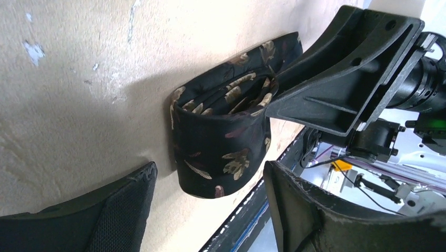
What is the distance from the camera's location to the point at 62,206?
78mm

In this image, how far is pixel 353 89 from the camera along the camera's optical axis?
0.194 meters

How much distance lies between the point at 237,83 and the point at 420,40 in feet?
0.452

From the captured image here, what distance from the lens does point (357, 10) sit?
0.652 feet

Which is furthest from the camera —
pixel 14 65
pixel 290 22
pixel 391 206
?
pixel 391 206

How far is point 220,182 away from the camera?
15.5cm

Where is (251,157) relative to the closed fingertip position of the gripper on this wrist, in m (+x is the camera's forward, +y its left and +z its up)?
(0.013, -0.026, 0.004)

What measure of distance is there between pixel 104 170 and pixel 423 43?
0.230 meters

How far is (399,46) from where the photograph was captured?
166 millimetres

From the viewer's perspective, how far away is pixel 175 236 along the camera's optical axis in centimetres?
20.1

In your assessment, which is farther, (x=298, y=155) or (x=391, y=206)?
(x=391, y=206)

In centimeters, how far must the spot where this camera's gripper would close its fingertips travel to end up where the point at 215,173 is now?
0.6

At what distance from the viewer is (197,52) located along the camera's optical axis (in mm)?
156

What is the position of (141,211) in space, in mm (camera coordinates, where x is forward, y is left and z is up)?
(117, 44, -43)

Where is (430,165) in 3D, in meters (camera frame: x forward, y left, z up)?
(0.391, -0.358, -0.066)

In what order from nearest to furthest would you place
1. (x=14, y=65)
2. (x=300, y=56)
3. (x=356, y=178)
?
1. (x=14, y=65)
2. (x=300, y=56)
3. (x=356, y=178)

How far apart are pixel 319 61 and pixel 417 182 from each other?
0.739m

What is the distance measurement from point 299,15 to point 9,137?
291 millimetres

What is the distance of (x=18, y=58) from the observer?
0.083 metres

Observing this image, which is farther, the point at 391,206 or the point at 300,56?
the point at 391,206

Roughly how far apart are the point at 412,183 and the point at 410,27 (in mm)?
756

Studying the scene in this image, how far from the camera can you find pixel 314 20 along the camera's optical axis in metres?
0.321

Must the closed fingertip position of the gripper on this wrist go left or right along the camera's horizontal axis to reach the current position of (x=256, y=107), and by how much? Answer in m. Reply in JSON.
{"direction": "right", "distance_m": 0.028}

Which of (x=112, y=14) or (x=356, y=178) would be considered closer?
(x=112, y=14)

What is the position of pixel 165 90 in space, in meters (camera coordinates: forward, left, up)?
(0.143, 0.039, 0.024)

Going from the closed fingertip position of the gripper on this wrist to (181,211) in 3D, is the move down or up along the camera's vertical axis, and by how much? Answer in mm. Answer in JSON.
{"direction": "down", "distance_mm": 48}

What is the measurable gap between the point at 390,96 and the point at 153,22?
19.6cm
